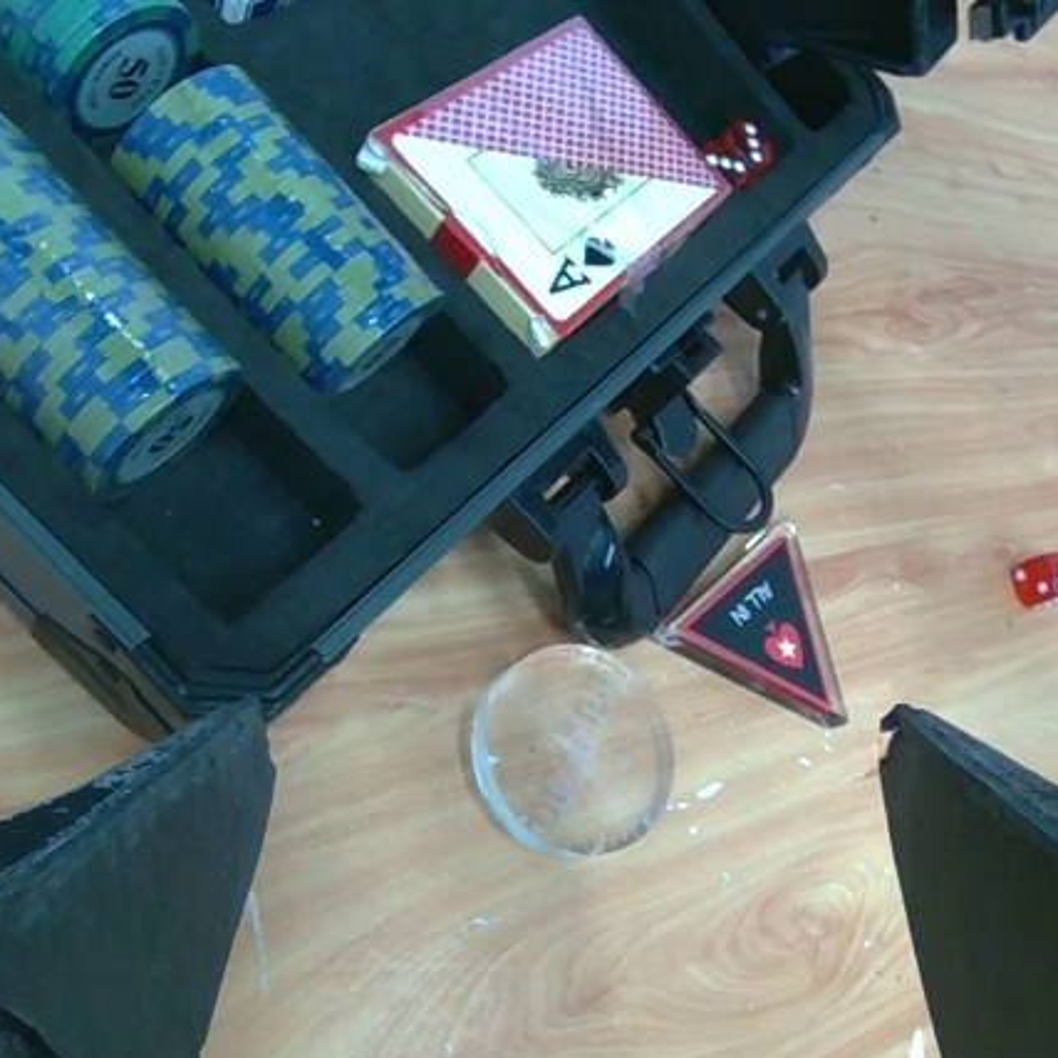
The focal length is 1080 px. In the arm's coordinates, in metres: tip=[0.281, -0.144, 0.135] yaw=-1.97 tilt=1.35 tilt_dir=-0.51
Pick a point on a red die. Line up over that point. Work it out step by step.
Red die: pixel (1044, 576)
Going straight down, the gripper lands at: (338, 875)
Gap right in the image ≈ 0.250 m
Gap up in the image ≈ 0.130 m
Image right, in the arm's axes = (cos(yaw), sin(yaw)) = (cos(-1.97), sin(-1.97)) = (-0.389, -0.921)
Image up, in the arm's axes = (-sin(yaw), cos(yaw)) = (0.921, -0.389)
Move = gap right * image right + gap up * image up = 0.250 * (-0.389, -0.921) + 0.130 * (0.921, -0.389) = (0.022, -0.281) m
Goal = tip + move = (0.281, -0.144) + (0.022, -0.281) = (0.303, -0.425) m
Length of the move = sqrt(0.022^2 + (-0.281)^2) = 0.282 m
Lined up before the move (within 0.02 m)? 0.282 >= 0.02, so no
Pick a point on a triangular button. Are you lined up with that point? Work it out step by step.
Triangular button: pixel (747, 630)
Going straight down, the gripper lands at: (338, 875)
Gap right in the image ≈ 0.116 m
Gap up in the image ≈ 0.083 m
Image right, in the arm's axes = (cos(yaw), sin(yaw)) = (cos(-1.97), sin(-1.97)) = (-0.389, -0.921)
Image up, in the arm's axes = (-sin(yaw), cos(yaw)) = (0.921, -0.389)
Move = gap right * image right + gap up * image up = 0.116 * (-0.389, -0.921) + 0.083 * (0.921, -0.389) = (0.031, -0.139) m
Goal = tip + move = (0.281, -0.144) + (0.031, -0.139) = (0.312, -0.283) m
Length of the move = sqrt(0.031^2 + (-0.139)^2) = 0.142 m
Lined up (within 0.02 m)? 0.142 >= 0.02, so no
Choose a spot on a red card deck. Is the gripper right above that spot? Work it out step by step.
Red card deck: pixel (541, 167)
Going straight down, the gripper lands at: (338, 875)
Gap right in the image ≈ 0.017 m
Gap up in the image ≈ 0.170 m
Image right, in the arm's axes = (cos(yaw), sin(yaw)) = (cos(-1.97), sin(-1.97)) = (-0.389, -0.921)
Image up, in the arm's axes = (-sin(yaw), cos(yaw)) = (0.921, -0.389)
Move = gap right * image right + gap up * image up = 0.017 * (-0.389, -0.921) + 0.170 * (0.921, -0.389) = (0.150, -0.082) m
Goal = tip + move = (0.281, -0.144) + (0.150, -0.082) = (0.431, -0.226) m
Length of the move = sqrt(0.150^2 + (-0.082)^2) = 0.171 m
Lined up (within 0.02 m)? 0.171 >= 0.02, so no
